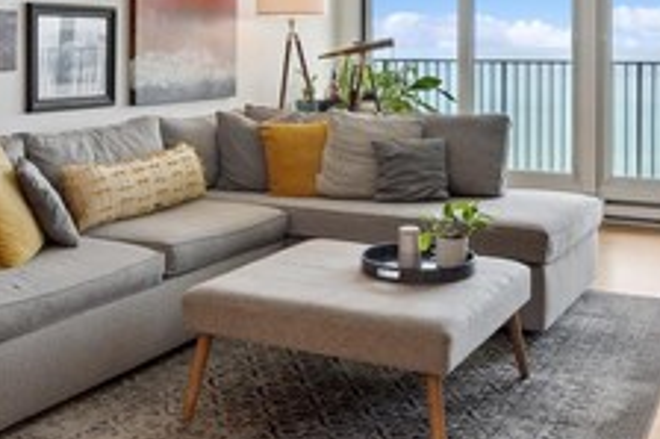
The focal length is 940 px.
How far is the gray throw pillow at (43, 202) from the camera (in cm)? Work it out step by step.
Opposite edges: (25, 157), (67, 247)
Actual size ≈ 38.6 cm
Size in pixels = sqrt((67 - 25)^2 + (247 - 157)^2) = 99 px
Depth = focal length * actual size / size in pixels = 940 * 38.6 / 99 = 366.5 cm
